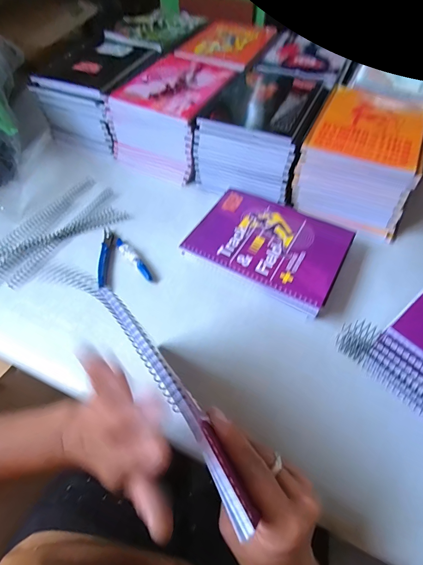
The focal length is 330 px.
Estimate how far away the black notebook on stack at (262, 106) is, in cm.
52.7
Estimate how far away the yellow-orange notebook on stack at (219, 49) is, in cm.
65.9
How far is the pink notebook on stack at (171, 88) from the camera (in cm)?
55.3
